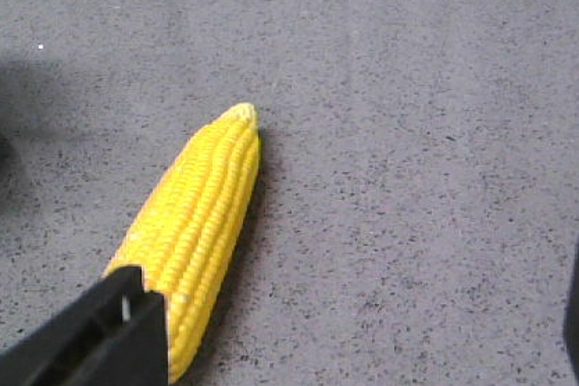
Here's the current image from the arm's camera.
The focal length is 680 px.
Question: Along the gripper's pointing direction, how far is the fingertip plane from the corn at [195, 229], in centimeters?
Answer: Approx. 17.9 cm

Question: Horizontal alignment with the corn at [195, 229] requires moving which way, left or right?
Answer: Left

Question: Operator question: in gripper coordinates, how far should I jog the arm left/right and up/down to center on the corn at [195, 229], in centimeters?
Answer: Left: 7.5 cm and down: 8.6 cm

